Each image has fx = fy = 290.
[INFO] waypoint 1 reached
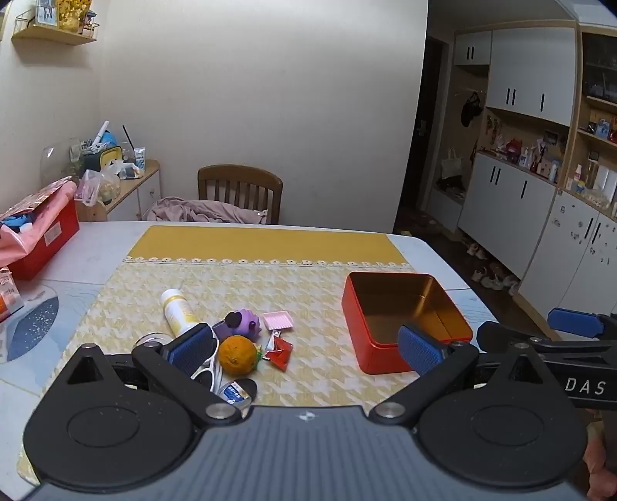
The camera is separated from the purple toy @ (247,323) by 0.40 metres.
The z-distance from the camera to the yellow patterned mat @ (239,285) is 0.55 metres.
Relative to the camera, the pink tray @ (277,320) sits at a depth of 0.47 metres.
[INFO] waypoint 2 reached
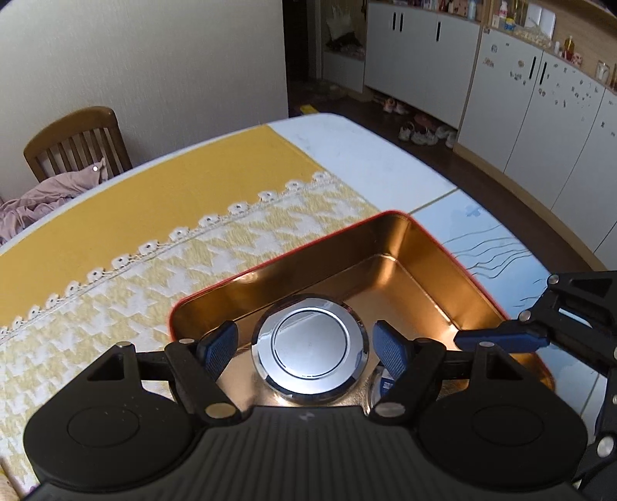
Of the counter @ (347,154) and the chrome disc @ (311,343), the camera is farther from the counter.
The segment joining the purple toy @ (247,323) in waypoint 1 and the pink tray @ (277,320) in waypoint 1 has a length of 0.08 metres.
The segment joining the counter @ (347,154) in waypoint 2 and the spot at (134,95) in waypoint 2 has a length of 0.87 metres.
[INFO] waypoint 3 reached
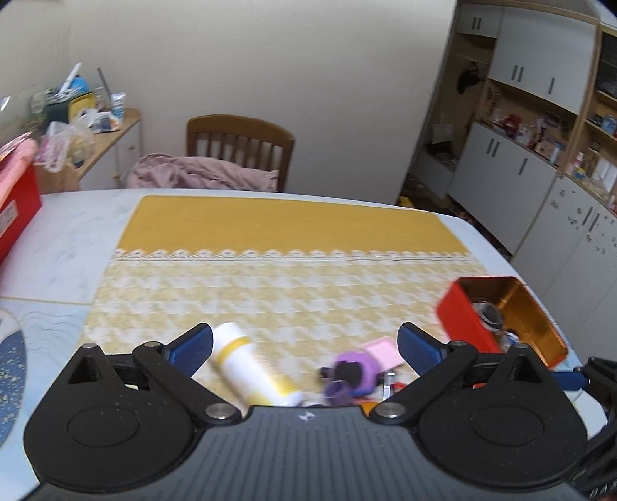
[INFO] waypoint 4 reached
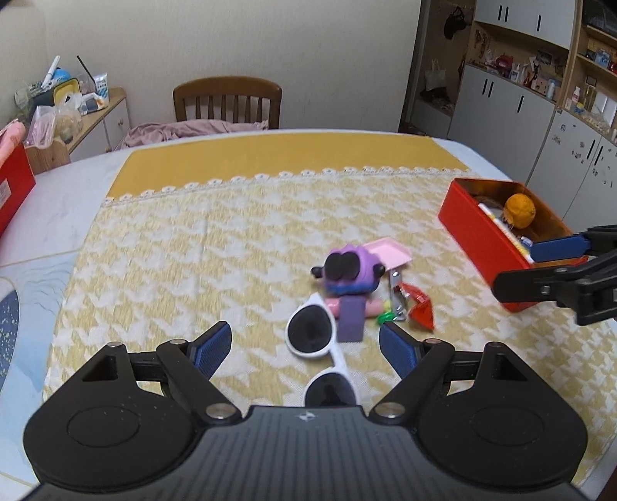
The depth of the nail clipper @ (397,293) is 0.27 metres.
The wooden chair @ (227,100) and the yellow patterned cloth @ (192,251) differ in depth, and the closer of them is the yellow patterned cloth.
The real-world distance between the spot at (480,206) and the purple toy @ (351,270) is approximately 0.20 metres.
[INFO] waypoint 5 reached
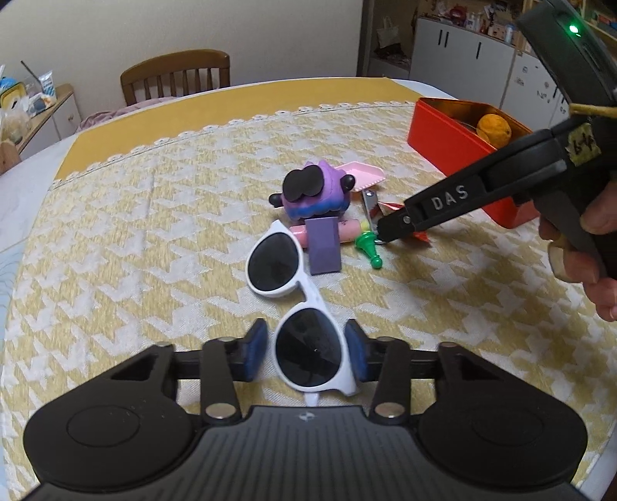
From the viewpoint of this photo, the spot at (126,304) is 0.17 metres away.
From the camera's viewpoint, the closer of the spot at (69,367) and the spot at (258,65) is the spot at (69,367).
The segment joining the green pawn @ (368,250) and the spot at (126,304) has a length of 0.18 metres.
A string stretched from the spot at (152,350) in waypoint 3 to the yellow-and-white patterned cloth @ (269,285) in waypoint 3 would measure 0.30 metres.
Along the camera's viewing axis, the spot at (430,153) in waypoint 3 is 2.85 metres out.
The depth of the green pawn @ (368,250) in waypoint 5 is 0.21 metres.
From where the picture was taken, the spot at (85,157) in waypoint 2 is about 0.73 metres away.
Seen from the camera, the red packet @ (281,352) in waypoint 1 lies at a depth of 0.40 metres.
